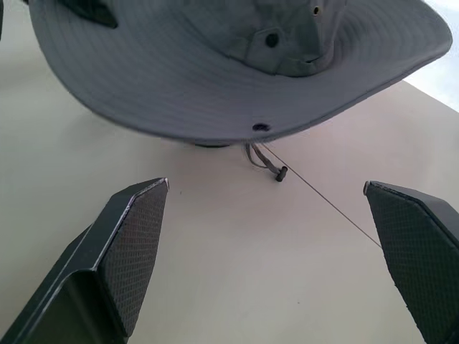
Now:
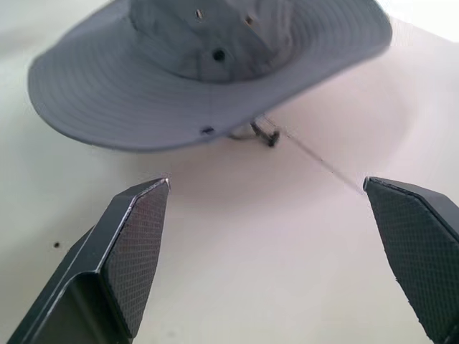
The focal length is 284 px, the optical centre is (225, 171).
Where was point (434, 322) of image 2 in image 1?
on the gripper
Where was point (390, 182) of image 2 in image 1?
on the gripper
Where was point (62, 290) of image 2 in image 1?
on the gripper
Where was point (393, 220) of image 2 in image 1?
on the gripper
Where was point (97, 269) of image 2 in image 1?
on the gripper
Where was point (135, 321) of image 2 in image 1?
on the gripper
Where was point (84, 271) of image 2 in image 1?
on the gripper
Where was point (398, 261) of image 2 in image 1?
on the gripper
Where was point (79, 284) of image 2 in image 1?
on the gripper
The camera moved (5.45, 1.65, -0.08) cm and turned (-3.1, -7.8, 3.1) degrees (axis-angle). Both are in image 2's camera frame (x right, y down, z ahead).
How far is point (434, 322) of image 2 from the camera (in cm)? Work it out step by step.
Same point in image 1: it moves with the camera, so can't triangulate
Depth ≈ 6.6 cm
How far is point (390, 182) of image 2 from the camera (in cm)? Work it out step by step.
Same point in image 1: it moves with the camera, so can't triangulate
Depth ≈ 8.9 cm
